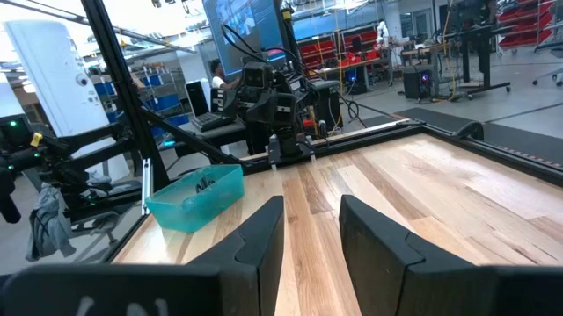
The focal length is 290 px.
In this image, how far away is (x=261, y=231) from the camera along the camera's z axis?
0.073 m

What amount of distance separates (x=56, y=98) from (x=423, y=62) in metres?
4.835

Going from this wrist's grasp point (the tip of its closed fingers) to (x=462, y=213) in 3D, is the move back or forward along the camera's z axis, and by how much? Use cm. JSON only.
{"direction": "forward", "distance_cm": 29.0}

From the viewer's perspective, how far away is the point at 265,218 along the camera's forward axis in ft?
0.269

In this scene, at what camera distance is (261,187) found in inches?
26.11

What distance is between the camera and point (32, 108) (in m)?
3.389

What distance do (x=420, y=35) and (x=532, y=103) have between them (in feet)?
6.059

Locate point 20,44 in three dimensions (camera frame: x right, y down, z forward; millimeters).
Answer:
(-2743, -1206, 2920)

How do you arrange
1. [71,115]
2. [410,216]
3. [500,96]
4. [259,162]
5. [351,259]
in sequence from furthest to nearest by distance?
[500,96] > [71,115] > [259,162] > [410,216] > [351,259]

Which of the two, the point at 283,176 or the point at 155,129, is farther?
the point at 155,129

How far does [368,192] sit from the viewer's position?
1.719 feet

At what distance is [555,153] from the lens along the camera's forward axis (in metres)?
2.055

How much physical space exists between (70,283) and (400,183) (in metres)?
0.553

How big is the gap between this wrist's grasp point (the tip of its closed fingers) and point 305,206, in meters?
0.425

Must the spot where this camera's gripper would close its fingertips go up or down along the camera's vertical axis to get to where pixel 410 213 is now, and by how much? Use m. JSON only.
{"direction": "down", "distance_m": 0.064}

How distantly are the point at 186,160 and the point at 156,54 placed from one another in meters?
3.958

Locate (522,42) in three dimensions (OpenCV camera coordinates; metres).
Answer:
(3.141, -1.542, 3.672)

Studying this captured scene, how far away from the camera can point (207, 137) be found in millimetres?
1100

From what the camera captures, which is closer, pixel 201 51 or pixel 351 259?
pixel 351 259

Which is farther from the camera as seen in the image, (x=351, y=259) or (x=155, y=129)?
(x=155, y=129)

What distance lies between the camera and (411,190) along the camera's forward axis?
1.615ft

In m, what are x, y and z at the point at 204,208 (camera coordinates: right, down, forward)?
(-0.156, 0.096, 0.556)

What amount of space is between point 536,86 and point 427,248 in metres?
4.932

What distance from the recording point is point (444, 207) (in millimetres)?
423

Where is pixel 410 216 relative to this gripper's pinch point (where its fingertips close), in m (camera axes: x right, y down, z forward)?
(0.180, 0.067, 0.314)

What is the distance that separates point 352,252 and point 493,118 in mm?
3639

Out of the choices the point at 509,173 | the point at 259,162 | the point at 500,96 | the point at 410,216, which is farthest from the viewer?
the point at 500,96
